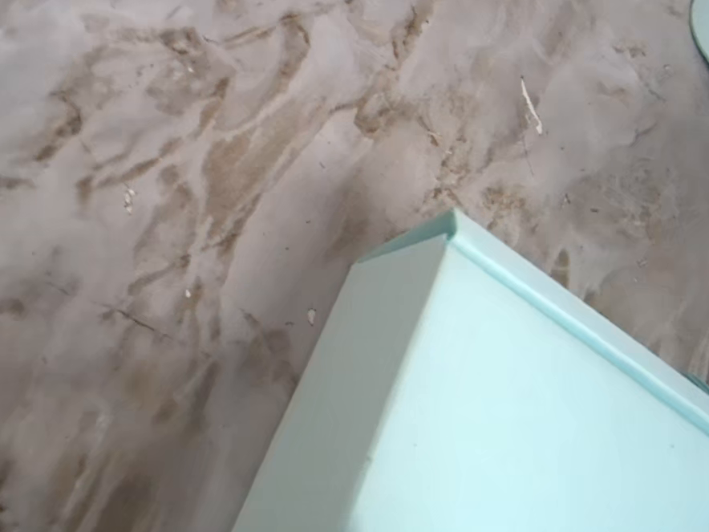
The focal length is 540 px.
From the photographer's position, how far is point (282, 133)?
0.521 feet

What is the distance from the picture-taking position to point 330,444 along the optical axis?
0.395 ft

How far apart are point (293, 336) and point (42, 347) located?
0.220ft

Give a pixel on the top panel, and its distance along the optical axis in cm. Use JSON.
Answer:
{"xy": [538, 490], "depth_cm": 12.7}

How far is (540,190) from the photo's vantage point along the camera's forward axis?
20.8 cm

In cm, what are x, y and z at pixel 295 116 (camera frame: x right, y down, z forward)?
(-1.9, -4.1, 16.2)

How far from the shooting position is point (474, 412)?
0.122 m

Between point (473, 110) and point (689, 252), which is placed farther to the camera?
point (689, 252)

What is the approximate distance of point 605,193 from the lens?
0.224 m

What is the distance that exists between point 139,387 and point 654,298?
18.8 cm

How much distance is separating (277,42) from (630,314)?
0.152 meters

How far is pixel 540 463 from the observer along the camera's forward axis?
0.422 feet

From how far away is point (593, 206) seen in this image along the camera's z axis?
220mm

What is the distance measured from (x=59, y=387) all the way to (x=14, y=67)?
0.250 feet

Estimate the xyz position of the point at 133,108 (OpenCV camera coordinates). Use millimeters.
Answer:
(-59, -39, 136)

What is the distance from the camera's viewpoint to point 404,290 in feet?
0.431

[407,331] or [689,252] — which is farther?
[689,252]

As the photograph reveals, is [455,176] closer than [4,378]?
No
